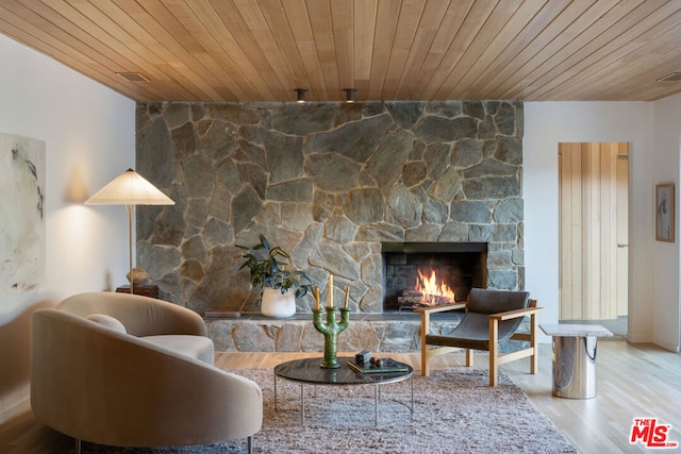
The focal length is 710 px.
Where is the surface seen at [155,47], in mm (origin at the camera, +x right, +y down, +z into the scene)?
(-1213, -1182, 4633)

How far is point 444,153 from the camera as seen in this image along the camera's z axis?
693cm

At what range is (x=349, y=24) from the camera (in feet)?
13.4

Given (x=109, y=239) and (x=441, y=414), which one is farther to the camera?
(x=109, y=239)

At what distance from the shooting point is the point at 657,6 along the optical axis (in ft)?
12.3

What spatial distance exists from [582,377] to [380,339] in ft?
6.95

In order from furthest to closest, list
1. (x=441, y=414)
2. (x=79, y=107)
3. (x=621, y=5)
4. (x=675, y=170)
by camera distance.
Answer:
(x=675, y=170), (x=79, y=107), (x=441, y=414), (x=621, y=5)

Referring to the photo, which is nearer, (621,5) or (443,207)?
(621,5)

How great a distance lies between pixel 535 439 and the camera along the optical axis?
3.98 metres

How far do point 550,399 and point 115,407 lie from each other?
2.96 meters

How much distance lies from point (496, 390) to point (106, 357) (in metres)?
2.82

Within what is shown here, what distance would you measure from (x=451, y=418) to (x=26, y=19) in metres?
3.46

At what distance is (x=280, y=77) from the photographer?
564 centimetres

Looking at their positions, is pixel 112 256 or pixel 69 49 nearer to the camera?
pixel 69 49

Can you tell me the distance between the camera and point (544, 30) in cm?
420

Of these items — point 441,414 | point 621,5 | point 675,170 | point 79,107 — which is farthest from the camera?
point 675,170

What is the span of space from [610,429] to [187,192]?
4.46m

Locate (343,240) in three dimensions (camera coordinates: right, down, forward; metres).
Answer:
(0.03, 0.14, 7.00)

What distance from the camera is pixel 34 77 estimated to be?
15.9 ft

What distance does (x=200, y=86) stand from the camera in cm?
608

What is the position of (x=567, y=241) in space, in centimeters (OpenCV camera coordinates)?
(274, 18, 851)

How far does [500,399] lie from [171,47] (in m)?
3.26

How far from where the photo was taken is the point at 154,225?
23.0ft
